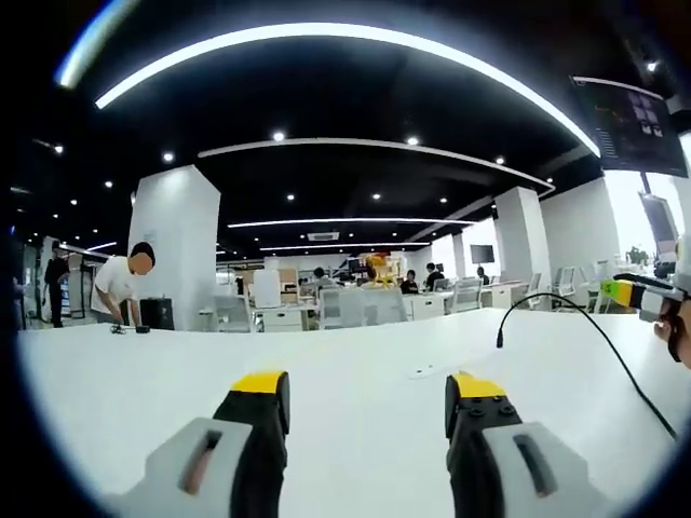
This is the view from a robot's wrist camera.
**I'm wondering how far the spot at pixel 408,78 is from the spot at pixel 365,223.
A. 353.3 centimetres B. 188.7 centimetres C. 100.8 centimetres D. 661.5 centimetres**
A. 353.3 centimetres

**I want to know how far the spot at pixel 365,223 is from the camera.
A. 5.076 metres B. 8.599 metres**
A. 5.076 metres

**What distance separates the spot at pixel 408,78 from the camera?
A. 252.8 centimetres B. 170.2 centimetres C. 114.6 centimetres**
B. 170.2 centimetres

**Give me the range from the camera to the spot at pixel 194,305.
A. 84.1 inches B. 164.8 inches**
A. 84.1 inches

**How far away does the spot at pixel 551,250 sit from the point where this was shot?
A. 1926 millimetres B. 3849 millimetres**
B. 3849 millimetres

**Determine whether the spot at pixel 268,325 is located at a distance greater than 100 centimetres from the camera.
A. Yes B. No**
A. Yes

